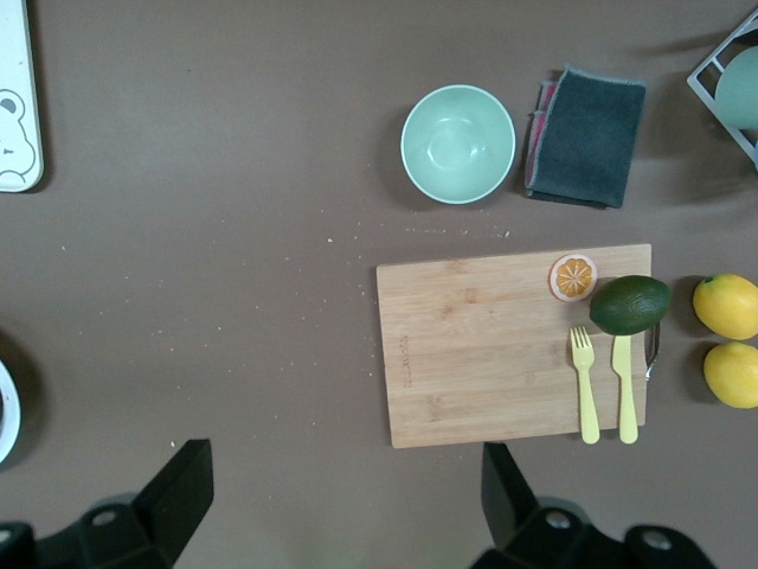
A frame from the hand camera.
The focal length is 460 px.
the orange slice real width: 2.2 inches
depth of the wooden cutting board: 22.4 inches
